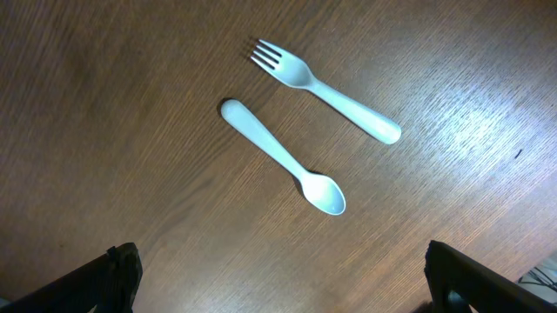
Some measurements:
[INFO] the fork seen at (287, 68) gripper-relative location: right by 1 cm, up by 4 cm, forward by 19 cm
